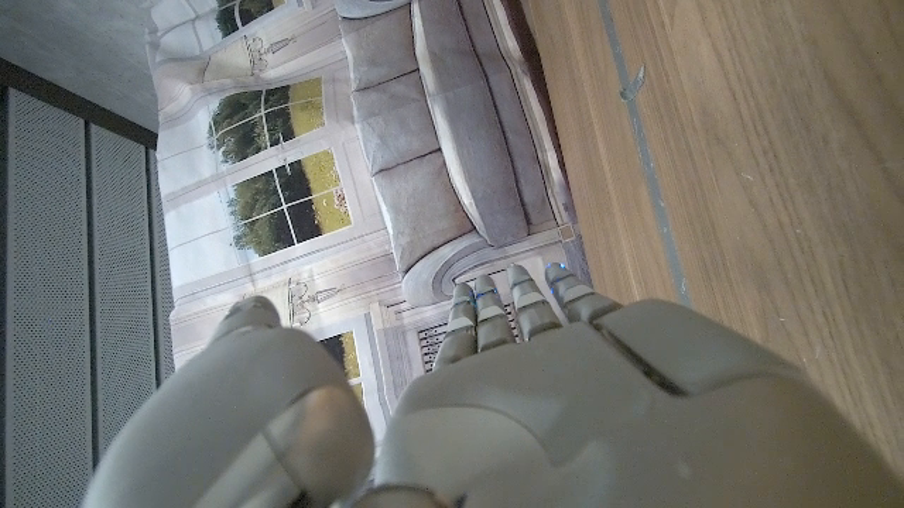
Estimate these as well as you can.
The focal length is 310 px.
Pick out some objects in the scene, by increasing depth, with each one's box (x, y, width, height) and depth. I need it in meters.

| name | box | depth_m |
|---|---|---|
| gray perforated panel | [90, 126, 65, 328] | 1.113 |
| gray perforated panel | [148, 151, 27, 231] | 1.268 |

